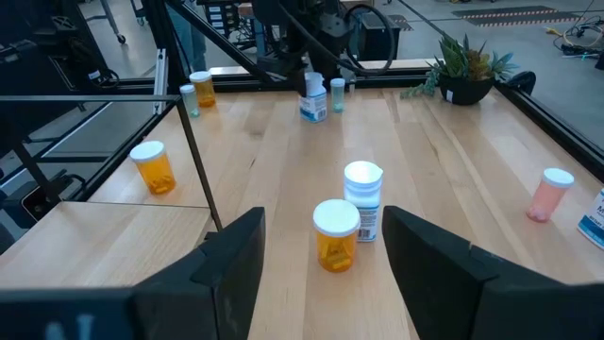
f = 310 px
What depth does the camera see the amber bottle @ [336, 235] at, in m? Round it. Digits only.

0.28

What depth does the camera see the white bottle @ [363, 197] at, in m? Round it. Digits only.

0.31

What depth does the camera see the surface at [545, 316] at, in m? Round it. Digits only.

0.05

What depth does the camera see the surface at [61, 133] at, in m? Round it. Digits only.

2.42

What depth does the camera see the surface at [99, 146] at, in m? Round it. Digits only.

2.22

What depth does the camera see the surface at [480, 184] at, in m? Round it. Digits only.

0.41

